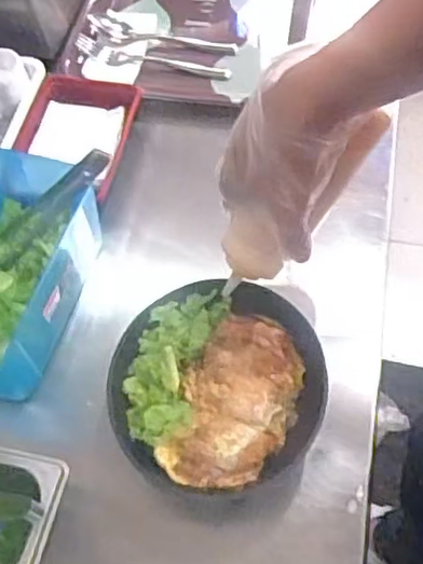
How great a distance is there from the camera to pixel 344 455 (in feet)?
2.11

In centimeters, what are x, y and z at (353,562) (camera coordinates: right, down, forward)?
(11.9, 22.9, 59.8)

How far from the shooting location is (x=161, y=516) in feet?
2.12

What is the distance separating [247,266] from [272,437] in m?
0.14

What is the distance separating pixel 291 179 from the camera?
0.47 m

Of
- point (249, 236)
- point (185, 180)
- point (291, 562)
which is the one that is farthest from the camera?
point (185, 180)

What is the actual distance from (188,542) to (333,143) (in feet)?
1.23

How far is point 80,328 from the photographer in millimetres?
722

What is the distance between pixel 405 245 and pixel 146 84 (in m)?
0.95

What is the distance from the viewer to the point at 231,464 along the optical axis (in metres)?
0.57

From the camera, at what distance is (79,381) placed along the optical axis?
0.71 meters

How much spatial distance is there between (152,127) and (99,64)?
0.12 meters

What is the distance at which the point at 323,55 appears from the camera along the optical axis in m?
0.46

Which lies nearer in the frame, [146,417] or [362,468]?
[146,417]

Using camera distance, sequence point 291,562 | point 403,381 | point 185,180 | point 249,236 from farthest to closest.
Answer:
point 403,381
point 185,180
point 291,562
point 249,236

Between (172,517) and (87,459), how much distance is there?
9.8 cm

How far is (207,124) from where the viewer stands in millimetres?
801

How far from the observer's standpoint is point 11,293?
0.67 meters

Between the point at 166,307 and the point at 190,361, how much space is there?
0.06m

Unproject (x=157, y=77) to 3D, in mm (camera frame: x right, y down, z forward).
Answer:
(-69, -260, 837)

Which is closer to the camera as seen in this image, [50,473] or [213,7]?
[50,473]

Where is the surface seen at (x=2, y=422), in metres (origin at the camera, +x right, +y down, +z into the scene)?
(-0.195, 0.128, 0.681)
